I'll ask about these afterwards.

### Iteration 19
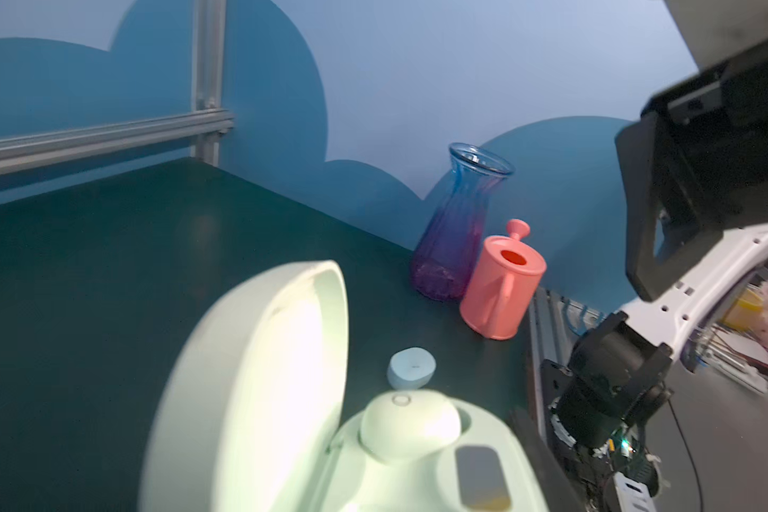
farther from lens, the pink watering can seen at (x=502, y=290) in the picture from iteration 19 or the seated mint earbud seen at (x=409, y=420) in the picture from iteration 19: pink watering can

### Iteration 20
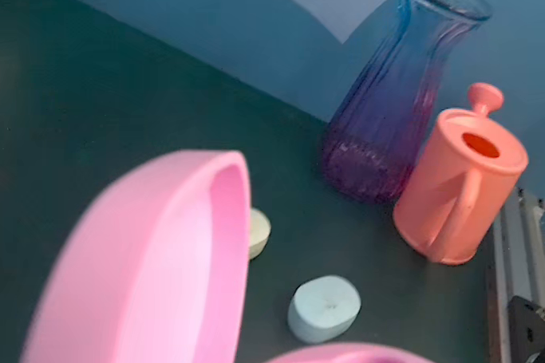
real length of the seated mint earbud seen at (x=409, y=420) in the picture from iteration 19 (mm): 23
